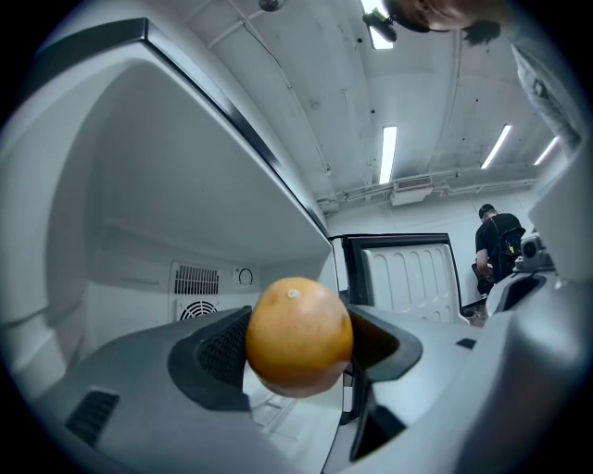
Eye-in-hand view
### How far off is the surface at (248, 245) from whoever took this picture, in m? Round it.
0.23 meters

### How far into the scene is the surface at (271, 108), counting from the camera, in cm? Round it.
149 centimeters

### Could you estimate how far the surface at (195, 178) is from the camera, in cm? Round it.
8 centimeters

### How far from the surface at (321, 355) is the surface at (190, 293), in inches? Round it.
9 inches

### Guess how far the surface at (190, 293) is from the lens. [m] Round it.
0.20 meters

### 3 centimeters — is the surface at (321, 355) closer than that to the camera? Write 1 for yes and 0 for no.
0

